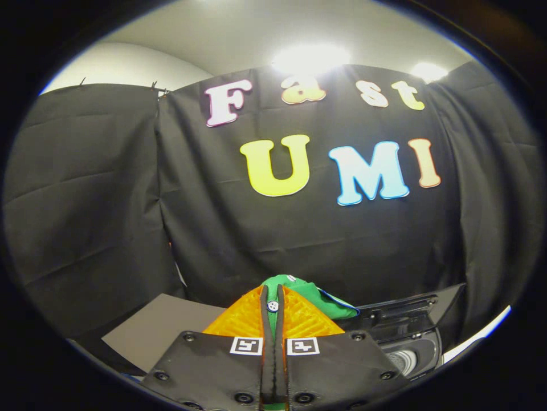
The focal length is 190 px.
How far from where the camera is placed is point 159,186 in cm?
81.4

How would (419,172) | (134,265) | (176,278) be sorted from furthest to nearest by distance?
(176,278), (419,172), (134,265)

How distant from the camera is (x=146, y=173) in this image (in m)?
0.75

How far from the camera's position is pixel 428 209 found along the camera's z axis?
726 mm

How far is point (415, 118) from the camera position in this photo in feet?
2.26

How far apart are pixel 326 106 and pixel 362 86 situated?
28.4 centimetres

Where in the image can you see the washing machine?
[408, 337]

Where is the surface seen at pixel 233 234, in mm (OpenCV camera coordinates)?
(-191, 157, 873)

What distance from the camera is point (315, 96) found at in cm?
78.3

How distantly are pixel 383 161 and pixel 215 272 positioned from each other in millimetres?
1044

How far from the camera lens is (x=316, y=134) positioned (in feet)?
2.66

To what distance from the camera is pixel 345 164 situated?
78.9 centimetres

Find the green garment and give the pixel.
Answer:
(314, 296)

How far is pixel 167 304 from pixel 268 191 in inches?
25.94

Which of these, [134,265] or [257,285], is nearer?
[134,265]

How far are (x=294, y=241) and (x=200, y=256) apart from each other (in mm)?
480

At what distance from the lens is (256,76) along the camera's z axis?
81.3cm

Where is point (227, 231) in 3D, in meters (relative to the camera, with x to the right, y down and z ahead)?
(-0.223, 0.143, 0.878)

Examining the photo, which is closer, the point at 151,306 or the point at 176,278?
the point at 151,306
